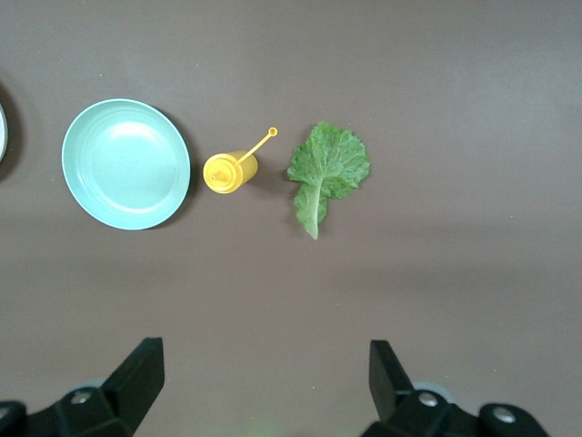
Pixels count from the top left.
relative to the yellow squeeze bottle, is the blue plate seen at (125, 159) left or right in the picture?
left
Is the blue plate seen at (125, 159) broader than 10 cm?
yes
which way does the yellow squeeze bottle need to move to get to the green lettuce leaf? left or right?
right
